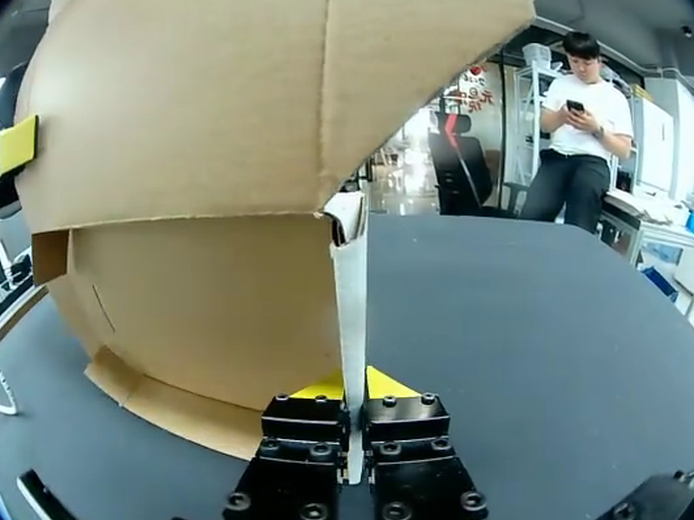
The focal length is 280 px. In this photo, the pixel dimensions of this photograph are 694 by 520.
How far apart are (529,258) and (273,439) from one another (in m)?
0.394

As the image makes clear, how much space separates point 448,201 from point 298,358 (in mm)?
1708

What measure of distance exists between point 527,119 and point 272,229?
10.642ft

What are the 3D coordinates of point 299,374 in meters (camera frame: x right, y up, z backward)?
(-0.023, -0.056, -0.125)

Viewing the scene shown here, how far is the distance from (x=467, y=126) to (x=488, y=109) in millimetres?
1274

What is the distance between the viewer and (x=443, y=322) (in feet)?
0.769

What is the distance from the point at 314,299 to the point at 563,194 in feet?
4.612

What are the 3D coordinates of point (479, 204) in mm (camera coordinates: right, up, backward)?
(873, 379, -1663)

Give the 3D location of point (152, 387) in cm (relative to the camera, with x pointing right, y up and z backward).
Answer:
(-15.1, -9.5, -15.5)

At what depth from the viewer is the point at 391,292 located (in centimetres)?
28.7

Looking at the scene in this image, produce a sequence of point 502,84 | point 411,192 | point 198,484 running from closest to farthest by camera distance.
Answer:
1. point 198,484
2. point 502,84
3. point 411,192

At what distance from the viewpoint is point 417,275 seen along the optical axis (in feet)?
1.037

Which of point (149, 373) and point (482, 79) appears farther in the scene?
point (482, 79)

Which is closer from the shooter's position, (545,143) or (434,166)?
(434,166)

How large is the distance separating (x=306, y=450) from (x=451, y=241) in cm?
38.8

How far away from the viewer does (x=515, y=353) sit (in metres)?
0.185

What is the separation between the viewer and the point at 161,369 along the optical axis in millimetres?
150

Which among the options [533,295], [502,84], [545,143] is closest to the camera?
[533,295]

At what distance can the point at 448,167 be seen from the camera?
163.3 centimetres

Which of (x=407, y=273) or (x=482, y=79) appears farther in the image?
(x=482, y=79)

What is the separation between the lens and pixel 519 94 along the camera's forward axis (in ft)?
7.078

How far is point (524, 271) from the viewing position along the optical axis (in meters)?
0.302

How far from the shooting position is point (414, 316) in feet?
0.810
